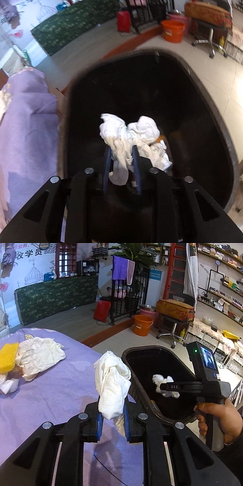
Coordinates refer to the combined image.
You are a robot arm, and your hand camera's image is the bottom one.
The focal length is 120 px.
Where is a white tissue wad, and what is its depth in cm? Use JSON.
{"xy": [112, 383], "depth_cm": 9.8}
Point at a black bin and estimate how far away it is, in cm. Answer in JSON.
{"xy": [154, 367], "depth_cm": 47.7}
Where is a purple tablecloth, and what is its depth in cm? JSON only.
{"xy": [51, 404], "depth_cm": 18.9}
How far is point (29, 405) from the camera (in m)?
0.182
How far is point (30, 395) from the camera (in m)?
0.199
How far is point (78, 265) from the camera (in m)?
1.996
